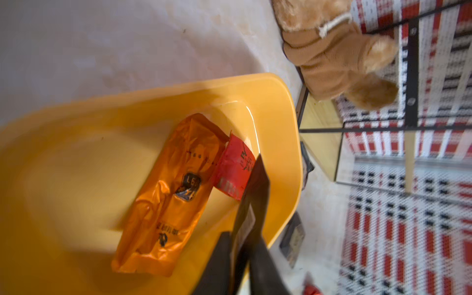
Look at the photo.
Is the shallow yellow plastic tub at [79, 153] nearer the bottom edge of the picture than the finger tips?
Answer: no
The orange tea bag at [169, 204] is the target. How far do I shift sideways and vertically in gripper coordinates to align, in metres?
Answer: 0.06 m to the left, 0.02 m down
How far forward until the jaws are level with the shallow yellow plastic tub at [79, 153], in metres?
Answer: 0.04 m
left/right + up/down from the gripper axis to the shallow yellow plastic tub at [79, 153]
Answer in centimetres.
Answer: 11 cm to the left, 3 cm up
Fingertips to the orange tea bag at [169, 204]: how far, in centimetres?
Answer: 8 cm
